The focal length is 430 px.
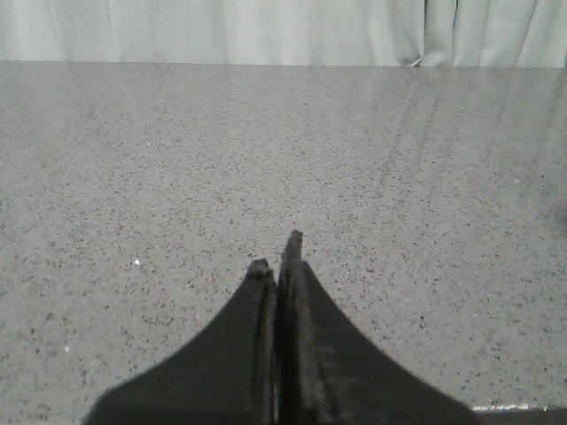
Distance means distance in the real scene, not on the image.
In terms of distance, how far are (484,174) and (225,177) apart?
263mm

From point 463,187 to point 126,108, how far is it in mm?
422

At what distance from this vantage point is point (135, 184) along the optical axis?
1.353ft

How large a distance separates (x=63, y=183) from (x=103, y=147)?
7.8 cm

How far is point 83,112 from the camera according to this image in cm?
55.3

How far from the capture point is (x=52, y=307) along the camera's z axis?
28.2cm

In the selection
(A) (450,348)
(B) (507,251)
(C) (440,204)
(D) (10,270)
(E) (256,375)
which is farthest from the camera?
(C) (440,204)

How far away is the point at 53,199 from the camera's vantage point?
1.268 ft

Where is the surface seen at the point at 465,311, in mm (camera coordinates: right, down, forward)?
(120, 78, 289)

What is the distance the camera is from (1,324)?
0.27m

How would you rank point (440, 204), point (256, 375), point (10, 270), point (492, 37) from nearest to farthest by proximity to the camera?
point (256, 375)
point (10, 270)
point (440, 204)
point (492, 37)

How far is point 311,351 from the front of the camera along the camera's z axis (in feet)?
0.25

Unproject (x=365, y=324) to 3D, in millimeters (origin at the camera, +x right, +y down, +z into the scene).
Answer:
(52, 84, 277)

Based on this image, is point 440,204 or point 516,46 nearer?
point 440,204

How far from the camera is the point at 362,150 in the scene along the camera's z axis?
19.24 inches

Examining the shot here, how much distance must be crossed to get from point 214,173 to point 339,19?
437 mm

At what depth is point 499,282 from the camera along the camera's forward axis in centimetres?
31.4

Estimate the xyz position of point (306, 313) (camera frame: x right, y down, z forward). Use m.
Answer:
(0.005, 0.025, 0.088)

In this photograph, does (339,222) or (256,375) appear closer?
(256,375)

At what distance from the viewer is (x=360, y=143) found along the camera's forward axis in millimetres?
502

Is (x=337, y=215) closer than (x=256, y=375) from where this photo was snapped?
No

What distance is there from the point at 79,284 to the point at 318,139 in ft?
1.00

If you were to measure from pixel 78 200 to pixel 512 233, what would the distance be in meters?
0.37
